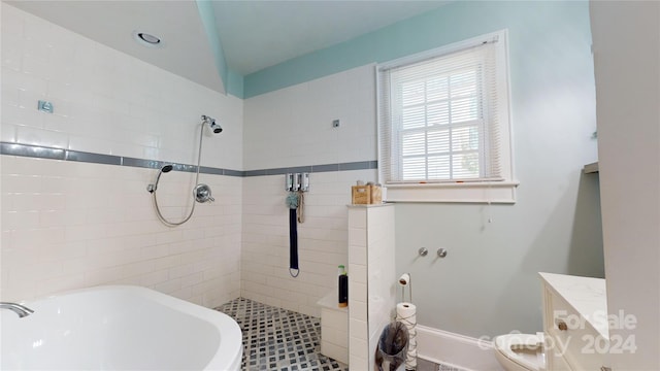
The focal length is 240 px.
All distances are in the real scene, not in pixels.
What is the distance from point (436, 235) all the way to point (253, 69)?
8.36 feet

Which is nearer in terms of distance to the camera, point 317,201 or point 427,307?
point 427,307

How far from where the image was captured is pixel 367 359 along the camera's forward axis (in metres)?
1.43

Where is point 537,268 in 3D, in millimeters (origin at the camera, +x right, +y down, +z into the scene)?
(1331, 532, 1538)

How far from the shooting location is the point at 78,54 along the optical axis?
5.39 feet

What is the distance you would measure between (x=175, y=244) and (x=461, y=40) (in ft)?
9.47

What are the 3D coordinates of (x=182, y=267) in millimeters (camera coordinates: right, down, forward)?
(-1351, 748, 2191)

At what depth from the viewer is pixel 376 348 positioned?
1550 millimetres

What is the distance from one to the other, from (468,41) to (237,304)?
10.3 ft

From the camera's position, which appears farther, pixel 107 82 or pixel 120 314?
pixel 107 82

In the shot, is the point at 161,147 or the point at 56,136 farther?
the point at 161,147

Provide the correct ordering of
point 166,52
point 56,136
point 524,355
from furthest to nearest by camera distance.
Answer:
point 166,52 → point 56,136 → point 524,355

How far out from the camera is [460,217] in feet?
5.77

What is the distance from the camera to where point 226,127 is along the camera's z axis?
2666 millimetres

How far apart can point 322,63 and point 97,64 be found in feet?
5.76

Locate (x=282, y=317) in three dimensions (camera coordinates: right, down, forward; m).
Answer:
(-0.46, 1.26, 2.28)

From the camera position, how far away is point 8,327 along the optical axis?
115 cm

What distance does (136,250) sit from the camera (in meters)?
1.89

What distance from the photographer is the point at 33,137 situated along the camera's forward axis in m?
1.44

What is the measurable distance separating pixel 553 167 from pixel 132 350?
9.03 ft

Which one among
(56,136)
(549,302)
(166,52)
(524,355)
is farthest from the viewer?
(166,52)

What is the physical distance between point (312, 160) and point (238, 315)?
1659 millimetres

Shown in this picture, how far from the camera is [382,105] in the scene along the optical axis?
6.74ft
